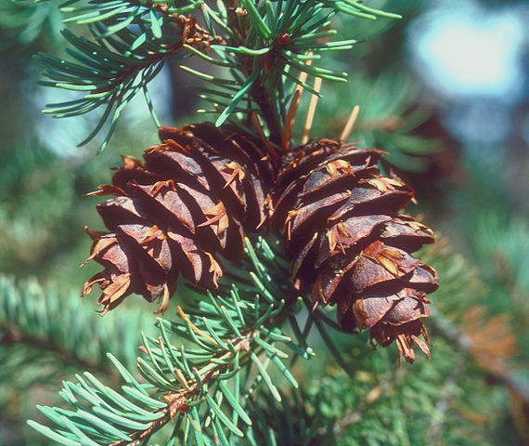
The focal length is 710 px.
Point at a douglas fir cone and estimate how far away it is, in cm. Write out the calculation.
Pixel: (355, 242)
Edges: (302, 147), (428, 355)
Apparent span = √((428 − 302)² + (355 − 147)²) = 243 px
Real span ≈ 6.2 cm
Distance from the camera = focal length × real span / apparent span = 710 × 6.2 / 243 = 18.1 cm
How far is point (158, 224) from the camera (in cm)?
17.9
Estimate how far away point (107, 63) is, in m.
0.185
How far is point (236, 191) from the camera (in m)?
0.180
